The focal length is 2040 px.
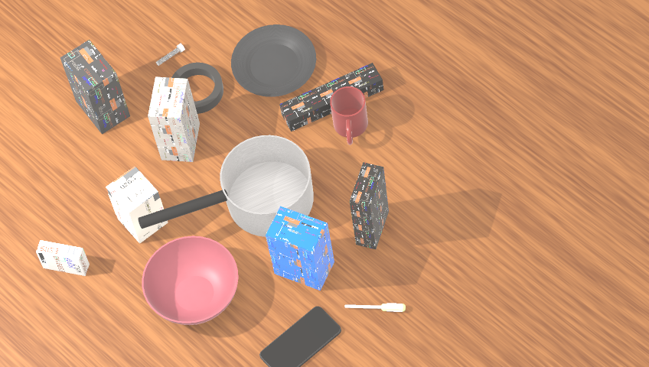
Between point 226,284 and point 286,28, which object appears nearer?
point 226,284

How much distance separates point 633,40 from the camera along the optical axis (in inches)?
156.87

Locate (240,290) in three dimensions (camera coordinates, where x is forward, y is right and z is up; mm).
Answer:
(3790, -156, -199)

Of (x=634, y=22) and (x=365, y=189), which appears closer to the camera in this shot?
(x=365, y=189)

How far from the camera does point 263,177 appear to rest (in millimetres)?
3900

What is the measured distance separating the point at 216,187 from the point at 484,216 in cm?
51.8

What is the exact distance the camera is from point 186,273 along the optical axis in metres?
3.810

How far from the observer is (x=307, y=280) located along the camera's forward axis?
3762 millimetres

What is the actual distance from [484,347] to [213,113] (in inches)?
28.72

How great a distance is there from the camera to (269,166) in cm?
391.0

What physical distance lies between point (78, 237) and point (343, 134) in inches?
21.42

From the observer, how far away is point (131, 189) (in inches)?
148.48

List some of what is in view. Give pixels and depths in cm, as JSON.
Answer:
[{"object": "pot", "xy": [254, 185], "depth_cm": 389.2}, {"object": "bowl", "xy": [190, 280], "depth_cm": 380.4}]

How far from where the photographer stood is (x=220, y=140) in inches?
155.61

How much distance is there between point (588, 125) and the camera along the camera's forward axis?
3899 millimetres

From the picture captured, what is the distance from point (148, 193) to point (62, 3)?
1.897ft

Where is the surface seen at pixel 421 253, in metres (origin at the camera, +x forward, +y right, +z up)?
(3.795, 0.181, -0.131)
